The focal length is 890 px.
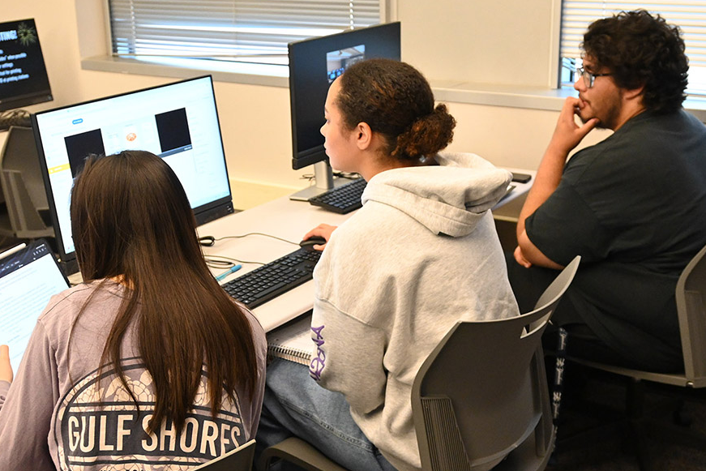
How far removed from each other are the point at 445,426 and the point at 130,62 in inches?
117

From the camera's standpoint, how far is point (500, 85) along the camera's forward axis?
10.6ft

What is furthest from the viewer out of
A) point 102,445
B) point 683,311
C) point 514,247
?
point 514,247

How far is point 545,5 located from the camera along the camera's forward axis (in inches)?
121

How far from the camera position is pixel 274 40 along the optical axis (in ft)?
12.5

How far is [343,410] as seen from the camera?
1.82 metres

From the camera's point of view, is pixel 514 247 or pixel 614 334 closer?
pixel 614 334

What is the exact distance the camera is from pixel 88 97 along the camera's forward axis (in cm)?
423

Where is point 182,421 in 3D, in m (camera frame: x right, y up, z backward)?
(-0.26, -0.29, -1.38)

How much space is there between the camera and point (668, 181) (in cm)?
224

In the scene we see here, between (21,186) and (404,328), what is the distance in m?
2.40

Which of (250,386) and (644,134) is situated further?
(644,134)

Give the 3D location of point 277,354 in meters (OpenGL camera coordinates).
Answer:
(-0.17, -0.27, -1.98)

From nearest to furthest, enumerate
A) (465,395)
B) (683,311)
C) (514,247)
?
1. (465,395)
2. (683,311)
3. (514,247)

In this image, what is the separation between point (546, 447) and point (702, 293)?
668 millimetres

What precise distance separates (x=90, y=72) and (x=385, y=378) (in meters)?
3.03

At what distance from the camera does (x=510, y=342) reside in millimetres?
1634

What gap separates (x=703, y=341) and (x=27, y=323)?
5.35 feet

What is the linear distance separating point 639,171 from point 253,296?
102cm

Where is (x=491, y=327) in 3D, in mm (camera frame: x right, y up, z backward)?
(246, -163, -1564)

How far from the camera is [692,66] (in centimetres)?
293

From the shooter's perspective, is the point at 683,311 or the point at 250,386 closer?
the point at 250,386

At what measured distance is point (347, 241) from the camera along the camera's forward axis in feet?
5.38
